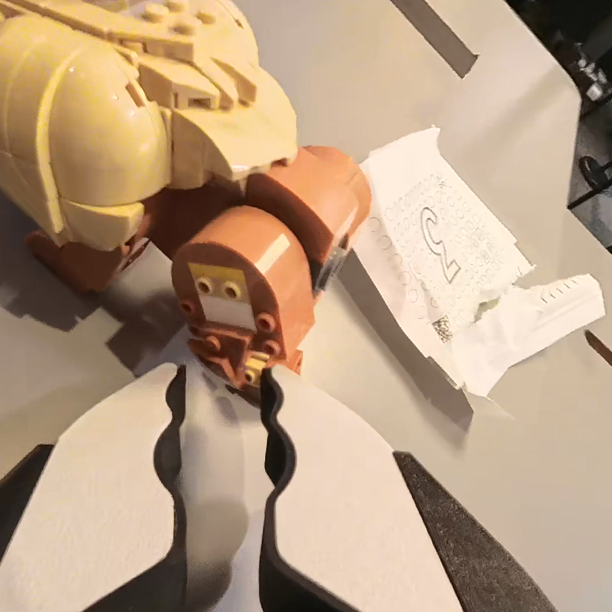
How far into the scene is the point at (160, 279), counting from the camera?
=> approximately 0.169 metres
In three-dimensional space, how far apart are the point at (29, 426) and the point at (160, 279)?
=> approximately 0.072 metres
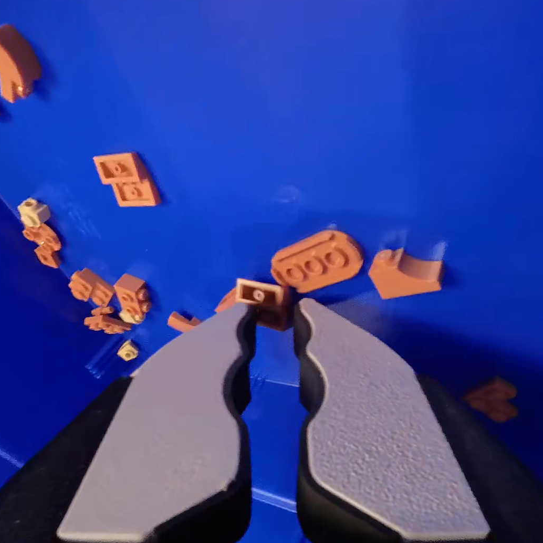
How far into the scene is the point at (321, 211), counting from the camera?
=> approximately 0.117 metres
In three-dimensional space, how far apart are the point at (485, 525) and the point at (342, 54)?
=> approximately 0.088 metres
